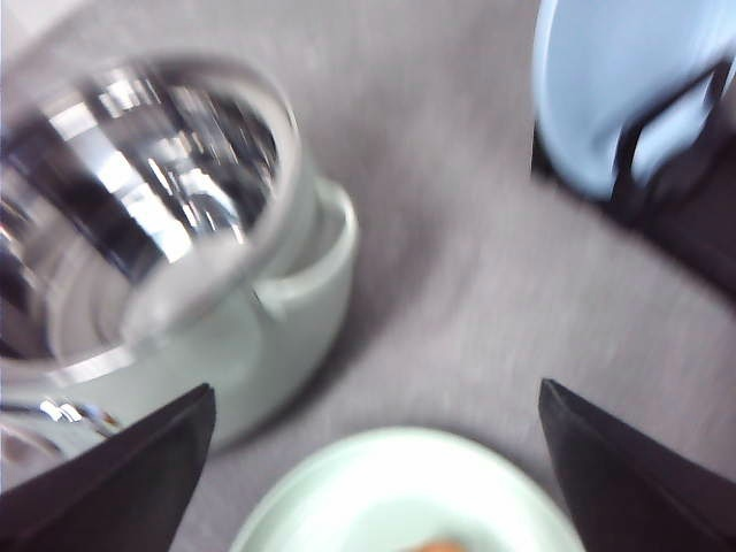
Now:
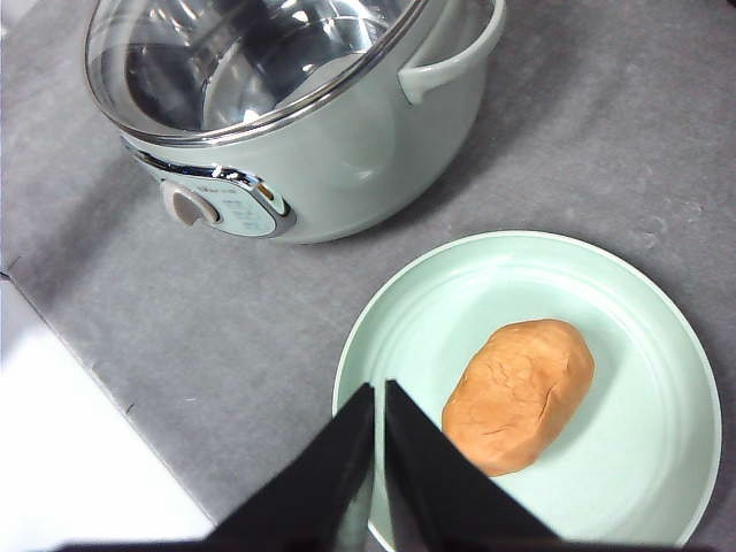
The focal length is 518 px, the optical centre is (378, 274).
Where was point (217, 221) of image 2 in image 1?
[53, 452]
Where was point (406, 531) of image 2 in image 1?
on the gripper
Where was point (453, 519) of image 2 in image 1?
on the gripper
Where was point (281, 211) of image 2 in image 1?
hidden
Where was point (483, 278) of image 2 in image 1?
[367, 483]
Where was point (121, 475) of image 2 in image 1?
out of view
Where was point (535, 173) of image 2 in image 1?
[409, 355]
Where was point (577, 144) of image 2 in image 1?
[445, 324]
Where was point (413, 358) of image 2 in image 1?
out of view
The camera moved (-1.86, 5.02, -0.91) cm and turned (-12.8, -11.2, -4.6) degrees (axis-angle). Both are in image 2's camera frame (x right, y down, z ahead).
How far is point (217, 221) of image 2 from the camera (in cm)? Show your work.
Same point in image 1: (53, 452)
Lens distortion: small
Corrected for the turn = (53, 452) rotated by (12.8, 11.2, 4.6) degrees = (183, 300)
Disparity in y = 300 - 221 = 79 px
Pixels from centre = 300 - 274 = 26 px
Depth = (focal length * move down - pixels from centre * move ahead) / disparity = (518 * 5.02 - 26 * (-0.91)) / 79 = (2600.36 - (-23.66)) / 79 = 2624.02 / 79 = 33.2 cm
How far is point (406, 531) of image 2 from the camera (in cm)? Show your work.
Same point in image 1: it moves with the camera, so can't triangulate
Depth by eye ≈ 8.7 cm
